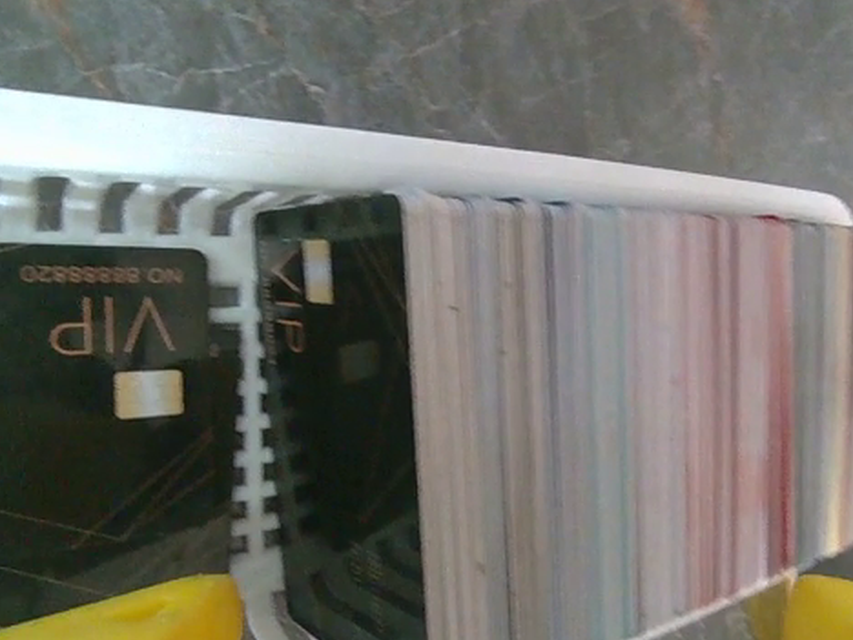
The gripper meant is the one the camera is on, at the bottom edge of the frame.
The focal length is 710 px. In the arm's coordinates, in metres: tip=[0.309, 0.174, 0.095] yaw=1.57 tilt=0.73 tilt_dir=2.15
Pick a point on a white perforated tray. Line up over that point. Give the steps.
White perforated tray: pixel (201, 170)
Going straight down, the gripper lands at: (436, 562)
Gap right in the picture ≈ -0.028 m
Gap up in the picture ≈ 0.059 m
Picture right, in the arm's axes = (cos(yaw), sin(yaw)) = (cos(1.57), sin(1.57)) = (0.001, 1.000)
Picture up, in the arm's axes = (-sin(yaw), cos(yaw)) = (-1.000, 0.001)
Move = gap right × picture right + gap up × picture up = -0.028 × (0.001, 1.000) + 0.059 × (-1.000, 0.001) = (-0.059, -0.028) m
Target = tip + move = (0.309, 0.174) + (-0.059, -0.028) = (0.250, 0.146) m
Distance to move = √((-0.059)² + (-0.028)²) = 0.065 m
Lined up before moving (within 0.02 m)? 0.065 ≥ 0.02, so no
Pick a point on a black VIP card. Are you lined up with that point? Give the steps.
Black VIP card: pixel (79, 398)
Going straight down, the gripper lands at: (436, 562)
Gap right in the picture ≈ -0.042 m
Gap up in the picture ≈ 0.023 m
Picture right, in the arm's axes = (cos(yaw), sin(yaw)) = (cos(1.57), sin(1.57)) = (0.001, 1.000)
Picture up, in the arm's axes = (-sin(yaw), cos(yaw)) = (-1.000, 0.001)
Move = gap right × picture right + gap up × picture up = -0.042 × (0.001, 1.000) + 0.023 × (-1.000, 0.001) = (-0.023, -0.042) m
Target = tip + move = (0.309, 0.174) + (-0.023, -0.042) = (0.286, 0.132) m
Distance to move = √((-0.023)² + (-0.042)²) = 0.048 m
Lined up (within 0.02 m)? 0.048 ≥ 0.02, so no
